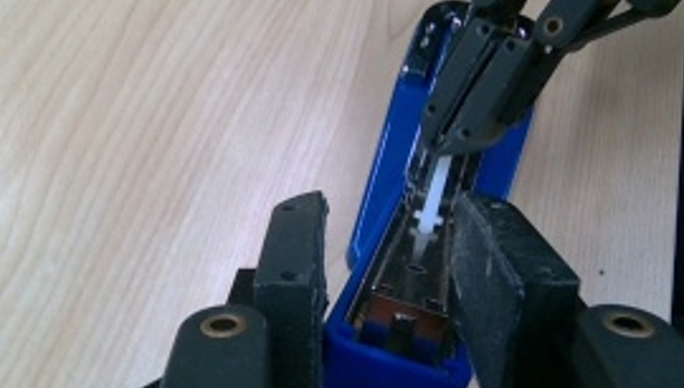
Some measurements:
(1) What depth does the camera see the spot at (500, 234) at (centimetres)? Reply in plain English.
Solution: Approximately 8.9 cm.
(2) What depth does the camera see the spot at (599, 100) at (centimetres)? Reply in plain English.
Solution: Approximately 23.9 cm.
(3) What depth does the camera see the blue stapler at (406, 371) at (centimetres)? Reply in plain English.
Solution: Approximately 8.8 cm.
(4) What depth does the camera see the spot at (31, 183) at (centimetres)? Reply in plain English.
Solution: Approximately 22.6 cm.
